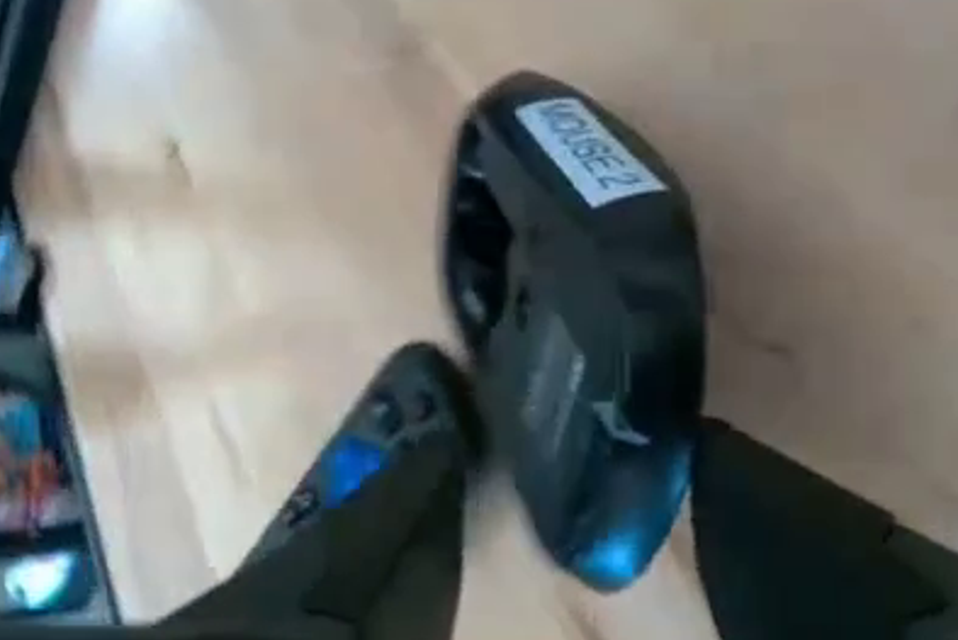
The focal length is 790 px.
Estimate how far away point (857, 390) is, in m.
0.143
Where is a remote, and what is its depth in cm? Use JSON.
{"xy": [358, 451], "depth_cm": 20.9}
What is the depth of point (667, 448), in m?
0.111
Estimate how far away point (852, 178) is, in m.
0.145
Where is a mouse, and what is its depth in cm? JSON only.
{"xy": [577, 349], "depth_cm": 11.9}
